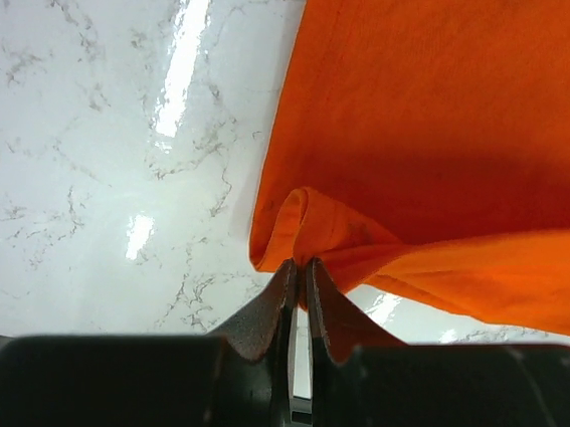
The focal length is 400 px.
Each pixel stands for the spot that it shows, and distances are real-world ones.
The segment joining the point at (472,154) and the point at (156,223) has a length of 15.9 centimetres.
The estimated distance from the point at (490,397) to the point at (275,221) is 16.6 centimetres.
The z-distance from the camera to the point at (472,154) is 18.0 centimetres.
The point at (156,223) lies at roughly 20.4 centimetres from the camera.
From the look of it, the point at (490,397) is 3.0 centimetres from the camera.
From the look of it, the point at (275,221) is 19.4 centimetres from the camera.
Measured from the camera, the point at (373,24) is 15.0 centimetres away.
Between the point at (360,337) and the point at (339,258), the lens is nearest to the point at (360,337).
